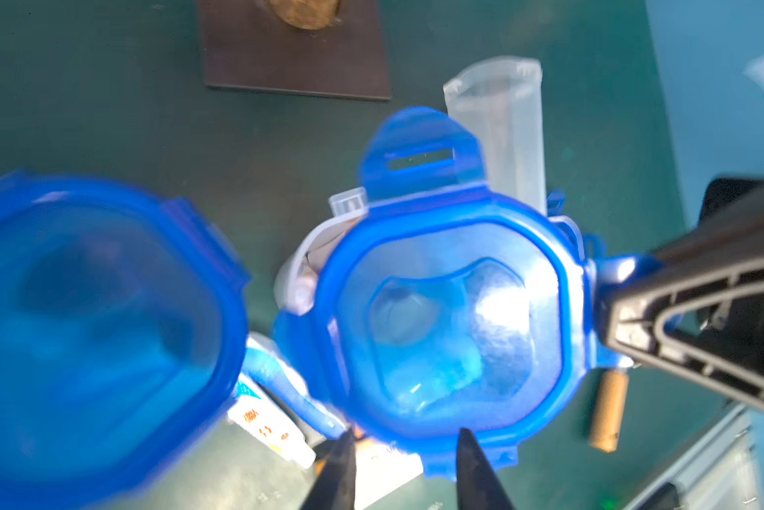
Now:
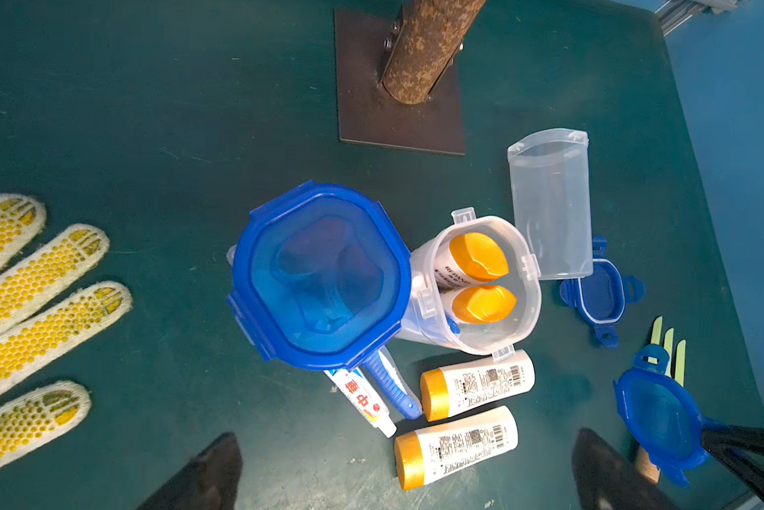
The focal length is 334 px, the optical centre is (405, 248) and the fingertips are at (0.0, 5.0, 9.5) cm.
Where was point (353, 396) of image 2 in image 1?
[253, 427]
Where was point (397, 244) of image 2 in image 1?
[220, 268]
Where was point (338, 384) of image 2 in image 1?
[233, 416]
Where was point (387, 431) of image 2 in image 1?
[304, 460]
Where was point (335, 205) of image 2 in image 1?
[84, 216]
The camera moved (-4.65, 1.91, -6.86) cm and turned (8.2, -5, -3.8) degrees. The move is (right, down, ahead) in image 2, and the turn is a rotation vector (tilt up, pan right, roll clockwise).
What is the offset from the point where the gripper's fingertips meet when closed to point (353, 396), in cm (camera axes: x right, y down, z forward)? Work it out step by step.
Match in image 1: (253, 427)
Lens distortion: small
Corrected for the turn = (253, 427) rotated by (-8.2, 5, 3.8) degrees = (262, 475)
Disparity in x = 262 - 353 = -91 px
Pixels from centre = 262 - 405 = -143 px
Depth = (focal length · move right - pixels from centre · move ahead) / disparity = (334 · (-4.65) - (-143) · (-6.86)) / (-91) = (-1553.1 - 980.98) / (-91) = -2534.08 / (-91) = 27.8 cm
Right of the camera ≈ -4.3 cm
Down from the camera ≈ 11.4 cm
Offset = (right, down, depth) - fingertips = (-4.3, 11.4, 27.8) - (0.0, 5.0, 9.5) = (-4.3, 6.4, 18.3) cm
Is that point where the fingertips would close? no
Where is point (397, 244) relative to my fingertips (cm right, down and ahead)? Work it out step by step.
Match in image 1: (220, 268)
Lens distortion: small
Corrected for the turn = (220, 268) rotated by (-8.2, 5, 3.8) degrees = (251, 304)
Disparity in x = 251 - 397 = -146 px
Pixels from centre = 251 - 405 = -154 px
Depth = (focal length · move right - pixels from centre · move ahead) / disparity = (334 · (-4.65) - (-154) · (-6.86)) / (-146) = (-1553.1 - 1056.44) / (-146) = -2609.54 / (-146) = 17.9 cm
Right of the camera = (x - centre x) · depth / focal length = (397 - 405) · 17.9 / 334 = -0.4 cm
Down from the camera = (y - centre y) · depth / focal length = (244 - 248) · 17.9 / 334 = -0.2 cm
Offset = (right, down, depth) - fingertips = (-0.4, -0.2, 17.9) - (0.0, 5.0, 9.5) = (-0.4, -5.2, 8.4) cm
Is that point where the fingertips would close? no
